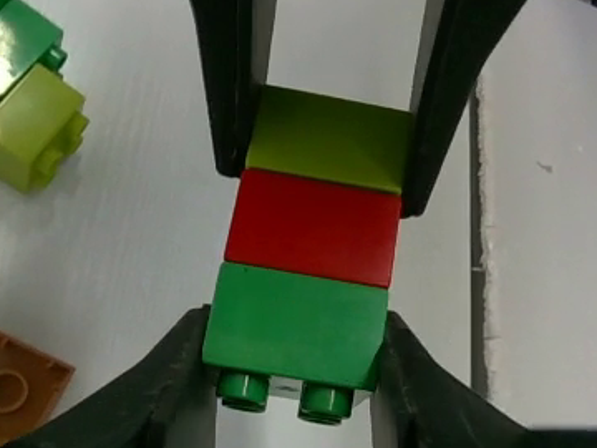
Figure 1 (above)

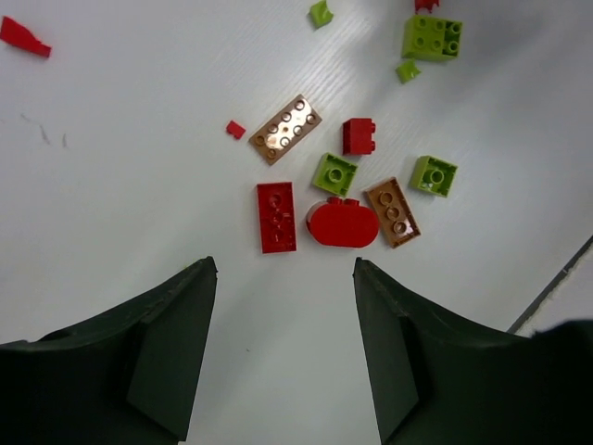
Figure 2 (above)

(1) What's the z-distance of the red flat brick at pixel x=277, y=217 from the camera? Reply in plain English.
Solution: Depth: 13.1 inches.
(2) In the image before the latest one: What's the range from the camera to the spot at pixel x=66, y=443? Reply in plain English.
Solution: The camera is 3.0 inches from the spot at pixel x=66, y=443.
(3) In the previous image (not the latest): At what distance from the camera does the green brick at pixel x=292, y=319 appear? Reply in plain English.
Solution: Roughly 4.7 inches from the viewpoint.
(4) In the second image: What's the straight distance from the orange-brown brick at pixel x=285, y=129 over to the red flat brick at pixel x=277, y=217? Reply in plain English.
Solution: Roughly 3.2 inches in a straight line.
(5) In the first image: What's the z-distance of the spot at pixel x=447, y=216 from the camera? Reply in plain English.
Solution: It's 12.4 inches away.
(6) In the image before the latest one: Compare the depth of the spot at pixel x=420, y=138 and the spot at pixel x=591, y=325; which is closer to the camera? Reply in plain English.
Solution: Should be the spot at pixel x=420, y=138.
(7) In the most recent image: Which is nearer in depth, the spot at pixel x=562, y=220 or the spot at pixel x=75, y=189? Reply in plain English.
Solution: Pretty sure it's the spot at pixel x=75, y=189.
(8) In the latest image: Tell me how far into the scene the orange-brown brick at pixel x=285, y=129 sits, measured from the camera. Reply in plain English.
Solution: Close to 13.1 inches.
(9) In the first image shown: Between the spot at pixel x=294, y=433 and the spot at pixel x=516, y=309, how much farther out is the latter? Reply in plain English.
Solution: 2.3 inches behind.
